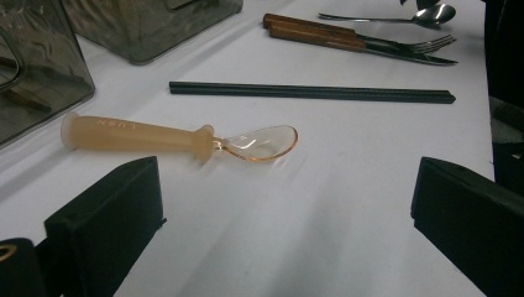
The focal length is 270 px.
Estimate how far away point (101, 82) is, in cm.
19.0
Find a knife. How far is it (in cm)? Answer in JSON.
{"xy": [328, 37], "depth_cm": 26.0}
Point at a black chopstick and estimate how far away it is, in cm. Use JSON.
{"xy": [335, 93], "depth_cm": 21.2}
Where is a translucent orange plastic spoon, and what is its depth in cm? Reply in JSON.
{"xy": [89, 133], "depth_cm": 14.3}
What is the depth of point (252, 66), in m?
0.227
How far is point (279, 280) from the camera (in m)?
0.120
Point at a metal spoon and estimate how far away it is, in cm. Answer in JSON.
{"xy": [431, 16], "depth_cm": 33.1}
